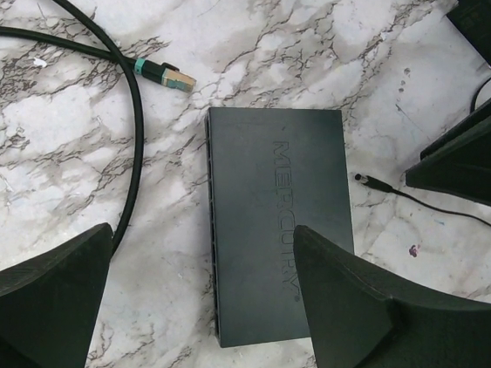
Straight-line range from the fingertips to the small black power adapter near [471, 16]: 0.324m.
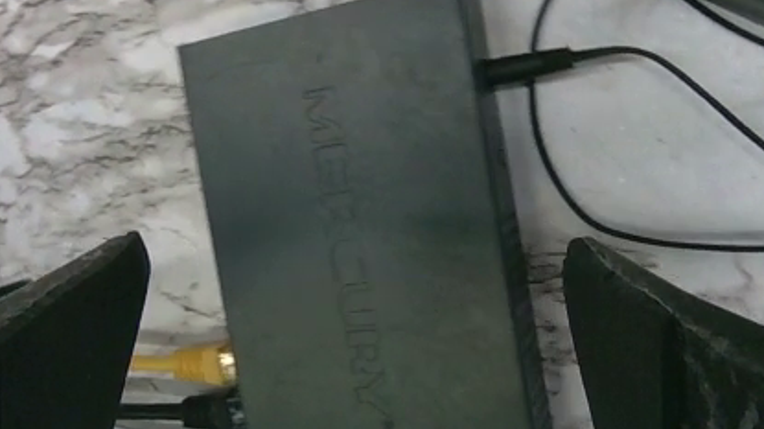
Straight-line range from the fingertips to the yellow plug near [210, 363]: 0.134m.
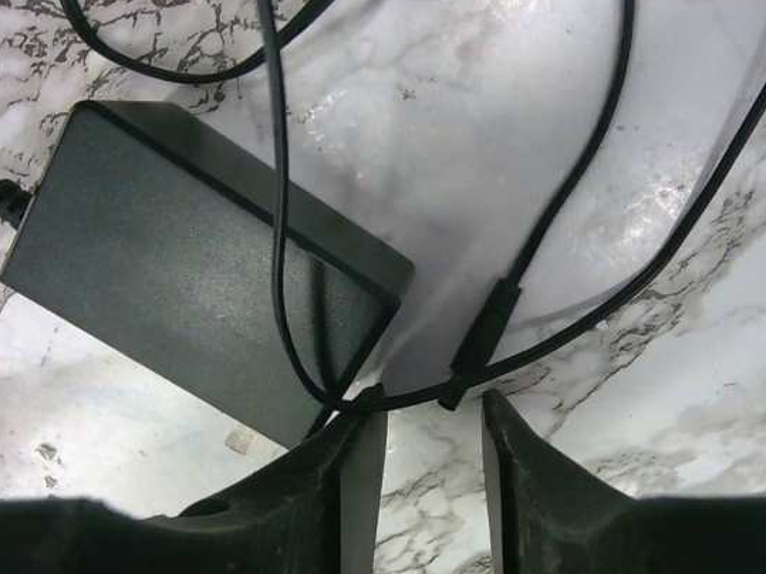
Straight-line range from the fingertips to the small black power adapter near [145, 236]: 0.078m.
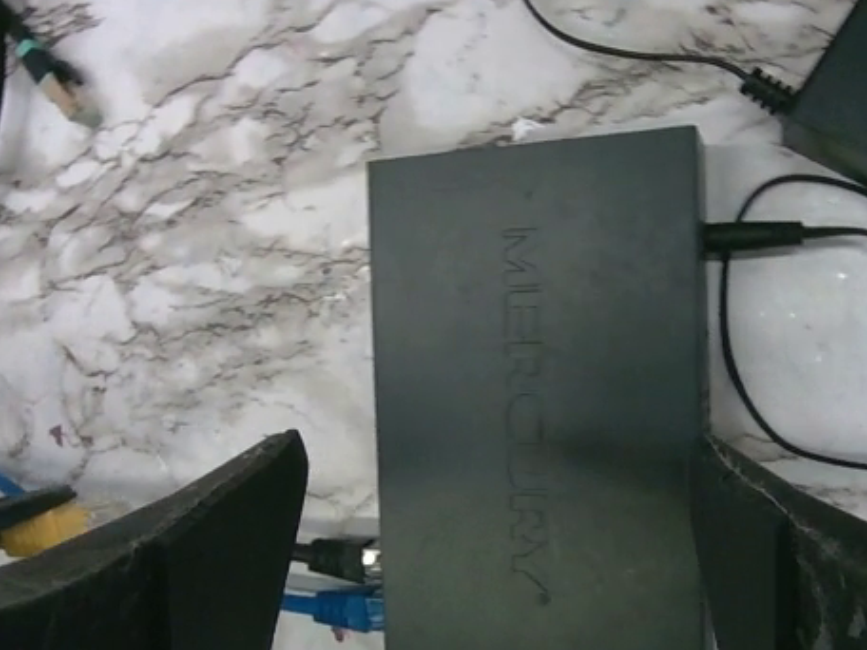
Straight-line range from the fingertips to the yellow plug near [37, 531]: 0.153m.
